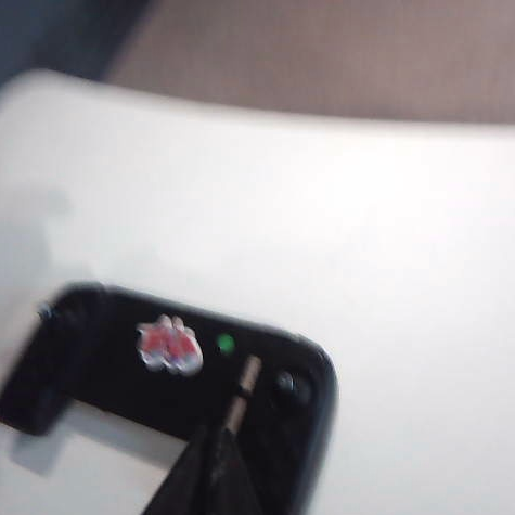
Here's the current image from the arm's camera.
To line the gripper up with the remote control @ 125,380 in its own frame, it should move 0.084 m to the left and 0.155 m down.
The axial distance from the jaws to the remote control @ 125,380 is 0.170 m.
